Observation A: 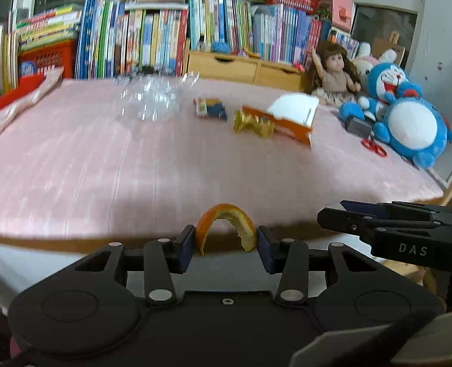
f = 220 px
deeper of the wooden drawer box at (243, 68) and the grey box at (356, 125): the wooden drawer box
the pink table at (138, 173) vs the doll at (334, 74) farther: the doll
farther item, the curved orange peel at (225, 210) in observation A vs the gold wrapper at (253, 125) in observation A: the gold wrapper
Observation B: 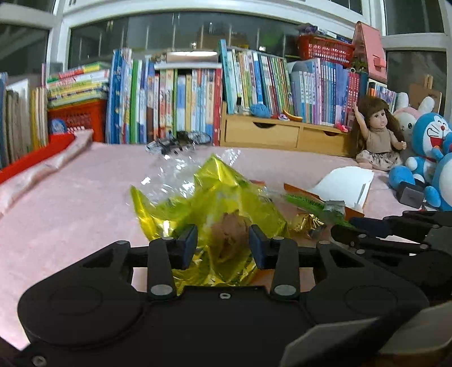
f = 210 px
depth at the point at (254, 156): 0.548m
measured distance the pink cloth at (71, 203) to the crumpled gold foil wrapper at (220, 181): 0.245m
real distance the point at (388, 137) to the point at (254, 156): 0.455m
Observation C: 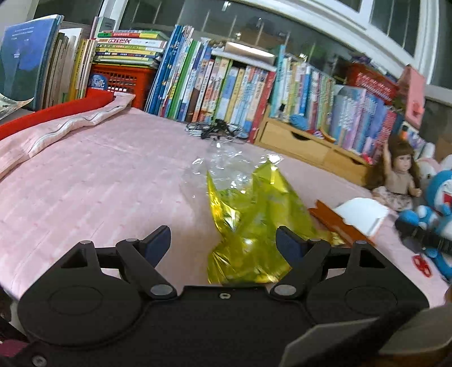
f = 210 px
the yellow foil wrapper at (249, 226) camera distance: 0.194m
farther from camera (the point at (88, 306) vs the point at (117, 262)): the point at (117, 262)
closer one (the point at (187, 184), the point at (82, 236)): the point at (82, 236)
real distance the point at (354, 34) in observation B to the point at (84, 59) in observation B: 1.207m
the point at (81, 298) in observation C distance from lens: 0.046m
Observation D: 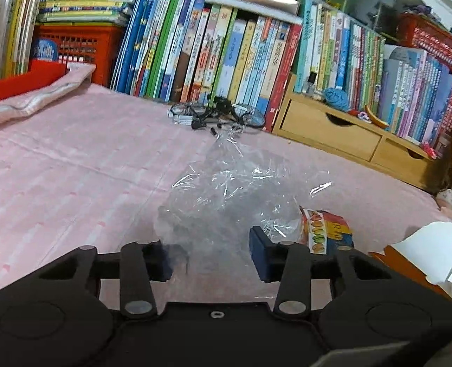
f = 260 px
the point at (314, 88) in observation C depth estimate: 0.624m
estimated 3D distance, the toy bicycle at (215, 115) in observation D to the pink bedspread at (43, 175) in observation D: 0.322m
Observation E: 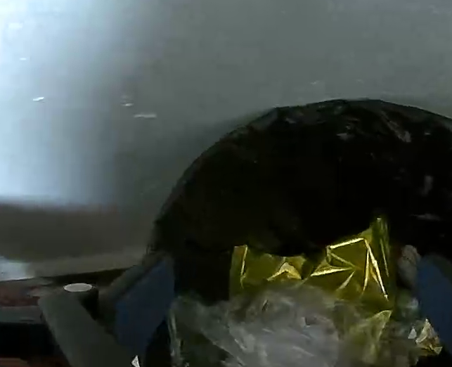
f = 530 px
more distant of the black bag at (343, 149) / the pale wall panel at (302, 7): the black bag
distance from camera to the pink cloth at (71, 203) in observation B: 0.268m
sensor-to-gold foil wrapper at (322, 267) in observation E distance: 0.426m
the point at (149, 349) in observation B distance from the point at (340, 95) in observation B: 0.811m
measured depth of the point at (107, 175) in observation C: 0.271m
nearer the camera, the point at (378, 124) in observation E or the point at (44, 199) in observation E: the point at (378, 124) in observation E
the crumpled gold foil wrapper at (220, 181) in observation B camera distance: 0.221m
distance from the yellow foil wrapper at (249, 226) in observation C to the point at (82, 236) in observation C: 0.168m
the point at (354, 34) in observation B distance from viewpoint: 0.595m
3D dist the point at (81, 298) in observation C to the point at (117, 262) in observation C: 0.038m
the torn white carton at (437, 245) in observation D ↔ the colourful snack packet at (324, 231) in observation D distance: 0.192m
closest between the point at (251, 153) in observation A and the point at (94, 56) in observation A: the point at (251, 153) in observation A
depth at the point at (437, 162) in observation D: 0.509m
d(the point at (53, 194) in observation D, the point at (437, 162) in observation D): 0.763m
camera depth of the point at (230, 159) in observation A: 0.298m
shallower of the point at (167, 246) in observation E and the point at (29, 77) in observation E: the point at (29, 77) in observation E
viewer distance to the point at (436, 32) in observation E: 0.289m
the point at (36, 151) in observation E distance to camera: 0.376m
